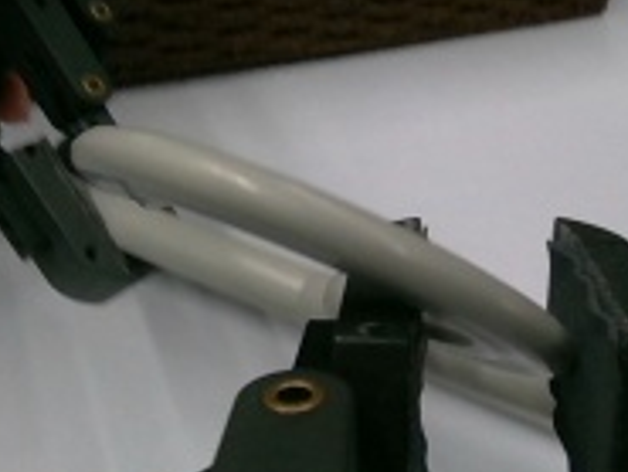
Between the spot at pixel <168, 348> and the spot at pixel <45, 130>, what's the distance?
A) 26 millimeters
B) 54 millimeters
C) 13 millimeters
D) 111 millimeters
D
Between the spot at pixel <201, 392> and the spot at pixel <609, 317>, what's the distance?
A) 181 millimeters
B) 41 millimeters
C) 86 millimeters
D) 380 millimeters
A
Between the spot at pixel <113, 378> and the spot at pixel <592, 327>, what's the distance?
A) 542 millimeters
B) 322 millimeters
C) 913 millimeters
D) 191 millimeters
D
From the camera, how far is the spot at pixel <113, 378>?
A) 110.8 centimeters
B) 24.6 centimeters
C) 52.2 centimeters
B
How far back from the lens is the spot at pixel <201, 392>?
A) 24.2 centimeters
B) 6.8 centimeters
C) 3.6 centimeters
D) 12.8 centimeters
A
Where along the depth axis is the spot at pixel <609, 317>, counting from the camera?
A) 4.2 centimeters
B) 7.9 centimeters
B
